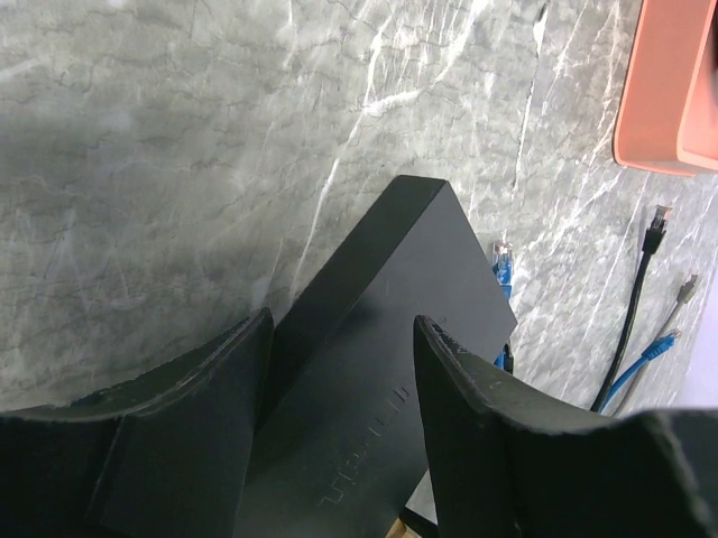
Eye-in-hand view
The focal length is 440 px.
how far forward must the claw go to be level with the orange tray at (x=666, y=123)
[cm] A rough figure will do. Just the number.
17
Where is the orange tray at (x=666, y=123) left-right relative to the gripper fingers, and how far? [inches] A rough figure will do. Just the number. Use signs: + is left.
-8
